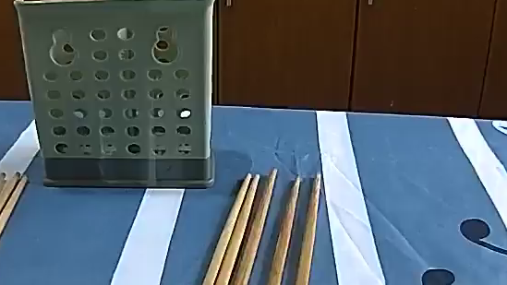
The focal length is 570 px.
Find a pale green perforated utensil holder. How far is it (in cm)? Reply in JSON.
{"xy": [114, 66], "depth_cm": 37.7}
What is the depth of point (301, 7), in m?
1.519
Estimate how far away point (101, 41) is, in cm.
36.7
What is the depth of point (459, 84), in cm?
162.1
